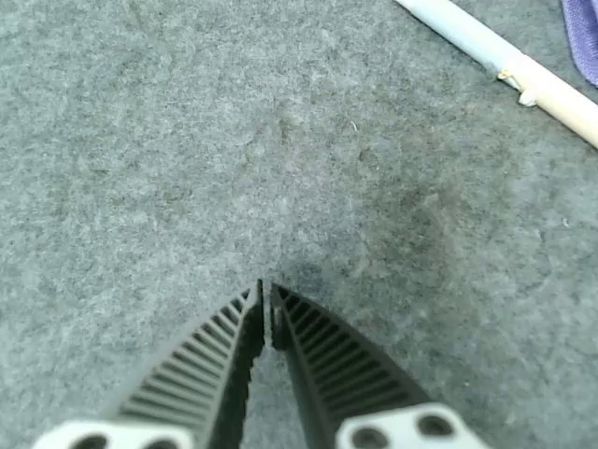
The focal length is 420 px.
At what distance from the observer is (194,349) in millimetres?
102

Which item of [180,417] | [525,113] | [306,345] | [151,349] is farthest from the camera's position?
[525,113]

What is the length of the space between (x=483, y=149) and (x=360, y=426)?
133 millimetres

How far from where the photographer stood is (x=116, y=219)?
0.519ft

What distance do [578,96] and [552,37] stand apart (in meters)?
0.035

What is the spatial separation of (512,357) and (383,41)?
0.445 feet

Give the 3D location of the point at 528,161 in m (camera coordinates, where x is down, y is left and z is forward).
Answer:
(-0.025, -0.092, 0.169)

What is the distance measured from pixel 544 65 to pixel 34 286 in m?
0.222

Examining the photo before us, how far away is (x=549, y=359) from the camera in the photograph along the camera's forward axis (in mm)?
149

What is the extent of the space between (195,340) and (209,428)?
0.099 feet

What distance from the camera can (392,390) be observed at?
0.086 m

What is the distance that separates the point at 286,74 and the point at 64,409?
0.486 feet

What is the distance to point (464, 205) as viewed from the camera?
164 millimetres

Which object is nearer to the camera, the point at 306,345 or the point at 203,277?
the point at 306,345

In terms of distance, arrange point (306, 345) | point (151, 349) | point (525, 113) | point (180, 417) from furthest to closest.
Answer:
point (525, 113) → point (151, 349) → point (306, 345) → point (180, 417)

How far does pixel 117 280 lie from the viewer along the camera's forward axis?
152 mm

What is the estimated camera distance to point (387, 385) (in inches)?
3.45

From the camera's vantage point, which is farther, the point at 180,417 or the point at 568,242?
the point at 568,242

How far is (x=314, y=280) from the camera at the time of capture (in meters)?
0.154

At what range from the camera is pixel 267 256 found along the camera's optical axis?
156mm

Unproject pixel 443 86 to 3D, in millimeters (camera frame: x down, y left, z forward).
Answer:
(-58, -61, 178)

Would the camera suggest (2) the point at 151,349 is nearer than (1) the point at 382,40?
Yes

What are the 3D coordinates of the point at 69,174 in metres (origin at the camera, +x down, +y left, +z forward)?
(-0.019, 0.087, 0.162)
